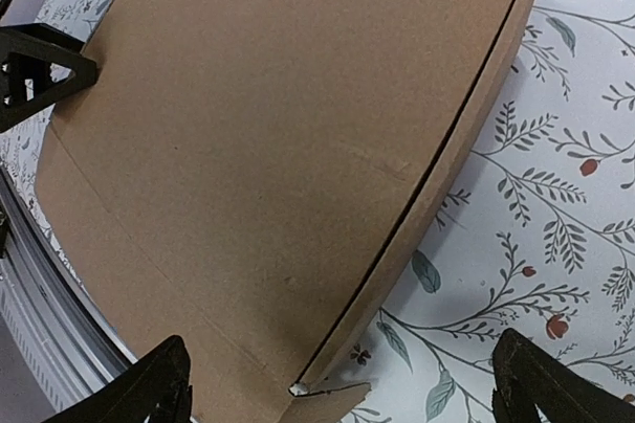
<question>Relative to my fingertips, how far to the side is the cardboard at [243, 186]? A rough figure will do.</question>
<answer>left: 4 centimeters</answer>
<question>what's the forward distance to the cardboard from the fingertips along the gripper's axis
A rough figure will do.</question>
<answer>6 centimeters</answer>
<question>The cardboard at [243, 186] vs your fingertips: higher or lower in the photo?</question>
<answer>higher</answer>
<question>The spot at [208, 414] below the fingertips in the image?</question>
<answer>yes</answer>
